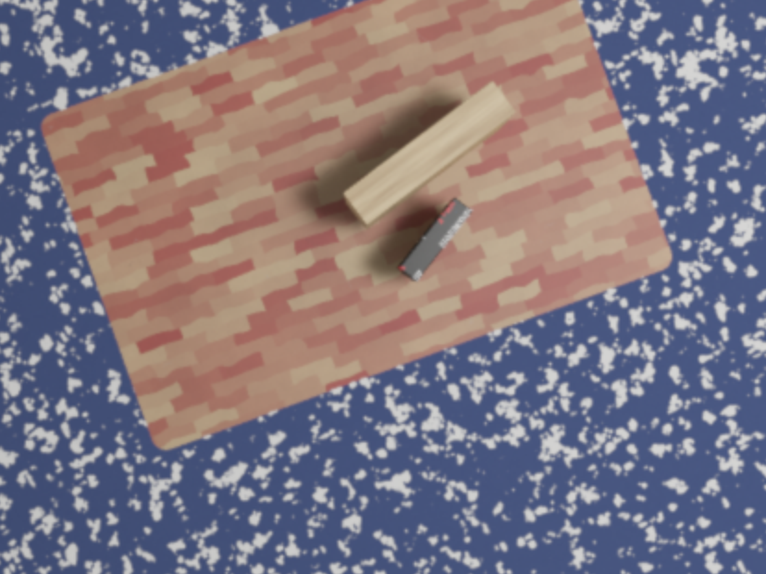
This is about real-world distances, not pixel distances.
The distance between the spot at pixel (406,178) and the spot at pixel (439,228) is 4.5 centimetres.
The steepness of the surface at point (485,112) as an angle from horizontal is 0°.
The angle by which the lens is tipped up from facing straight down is 1°.
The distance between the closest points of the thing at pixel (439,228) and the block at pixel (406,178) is 1.9 centimetres.
